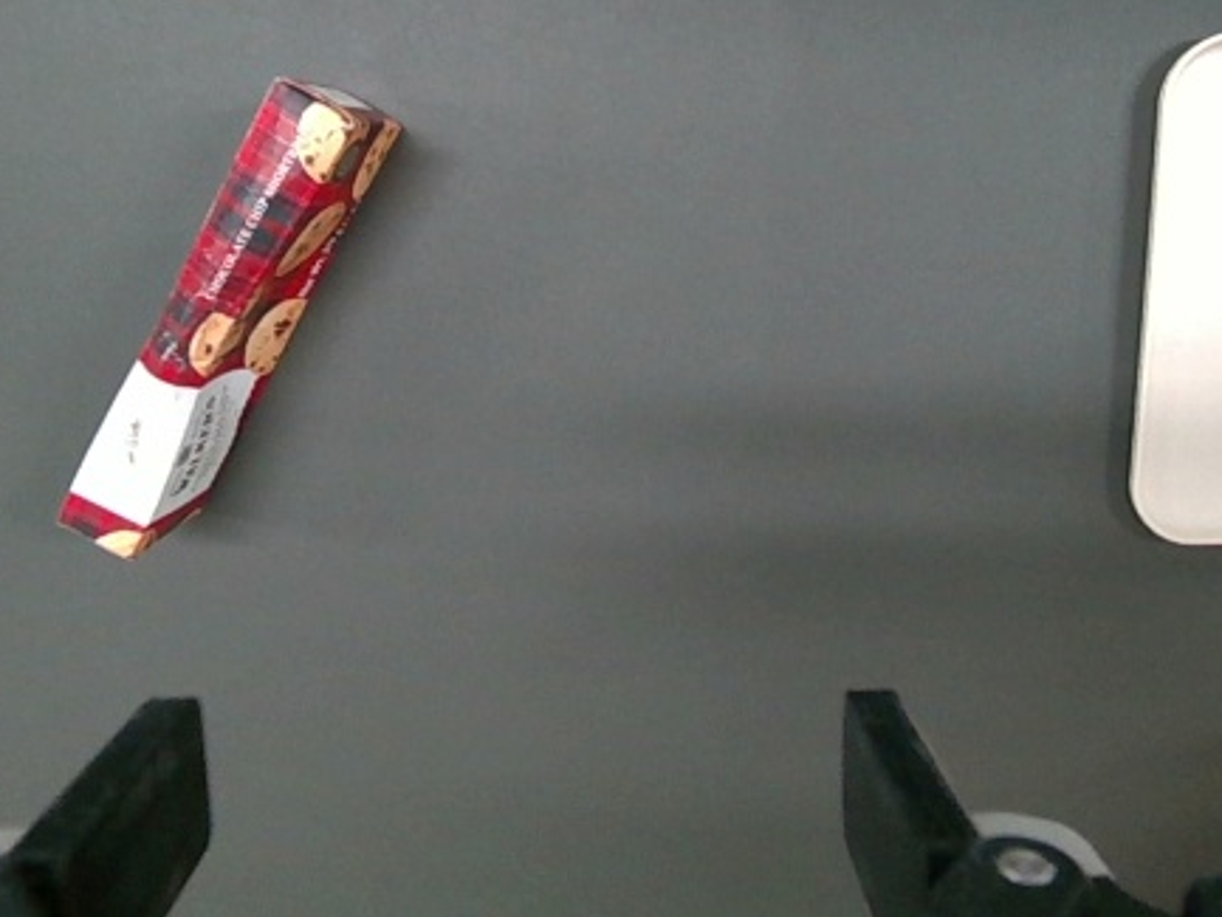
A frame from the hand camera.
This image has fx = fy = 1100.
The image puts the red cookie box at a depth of 0.448 meters.
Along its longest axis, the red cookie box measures 0.225 meters.
